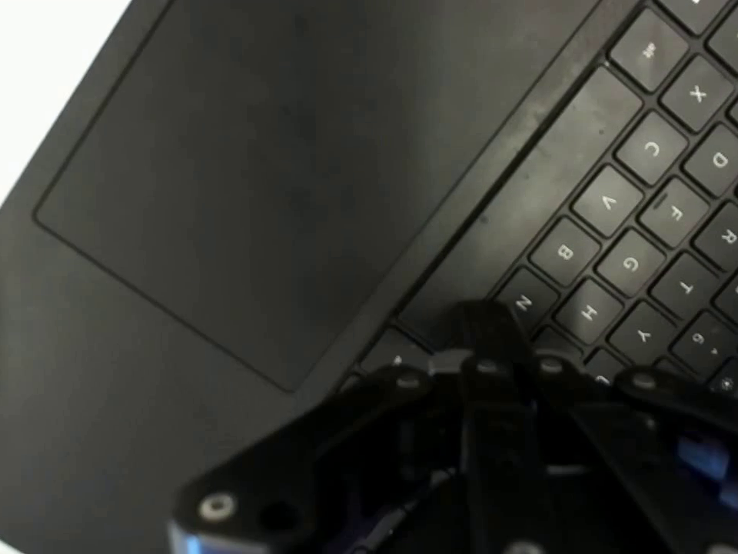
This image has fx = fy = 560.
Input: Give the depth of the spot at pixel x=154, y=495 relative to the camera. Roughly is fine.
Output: approximately 18 centimetres
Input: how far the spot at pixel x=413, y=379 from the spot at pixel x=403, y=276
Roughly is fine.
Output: approximately 5 centimetres
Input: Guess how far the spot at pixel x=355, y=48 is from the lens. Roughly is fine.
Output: approximately 15 centimetres
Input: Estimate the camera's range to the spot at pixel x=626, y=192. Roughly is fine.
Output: approximately 16 centimetres
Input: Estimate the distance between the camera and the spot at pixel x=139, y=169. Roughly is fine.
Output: approximately 16 centimetres
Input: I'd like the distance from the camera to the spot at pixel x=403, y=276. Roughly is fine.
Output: approximately 16 centimetres
